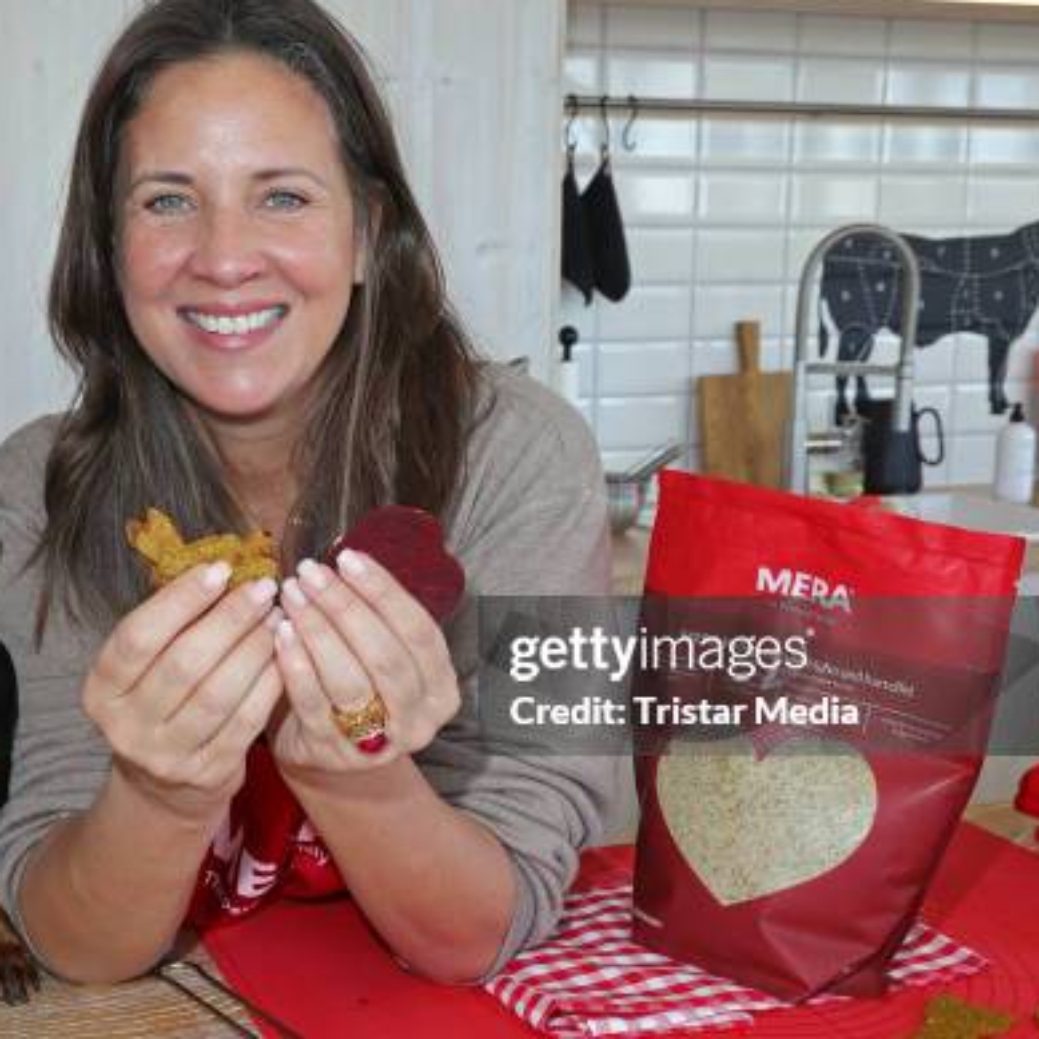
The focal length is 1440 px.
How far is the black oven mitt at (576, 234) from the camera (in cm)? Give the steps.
Opposite edges: (569, 147), (580, 294)
Real size ~ 24.5 cm
Size in the image = sqrt((580 - 569)**2 + (294 - 147)**2) = 147 px
Depth = focal length * real size / size in the image = 1440 * 24.5 / 147 = 240.0 cm
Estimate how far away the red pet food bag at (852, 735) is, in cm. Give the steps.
Opposite edges: (862, 502), (779, 998)
Real size ~ 28.6 cm
Size in the image = sqrt((862 - 779)**2 + (998 - 502)**2) = 503 px
Depth = focal length * real size / size in the image = 1440 * 28.6 / 503 = 81.9 cm
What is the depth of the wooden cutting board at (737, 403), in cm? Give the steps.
Opposite edges: (752, 320), (740, 482)
Real size ~ 28.5 cm
Size in the image = sqrt((752 - 740)**2 + (482 - 320)**2) = 162 px
Depth = focal length * real size / size in the image = 1440 * 28.5 / 162 = 253.3 cm
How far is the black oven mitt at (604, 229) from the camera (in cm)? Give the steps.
Opposite edges: (602, 156), (617, 303)
Real size ~ 24.5 cm
Size in the image = sqrt((617 - 602)**2 + (303 - 156)**2) = 148 px
Depth = focal length * real size / size in the image = 1440 * 24.5 / 148 = 238.4 cm
